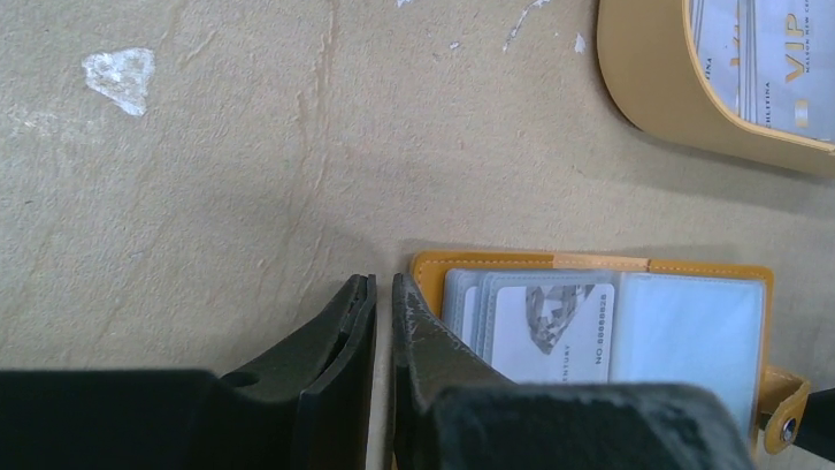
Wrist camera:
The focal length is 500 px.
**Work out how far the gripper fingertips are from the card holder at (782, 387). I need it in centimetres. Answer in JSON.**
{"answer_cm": 17.9}

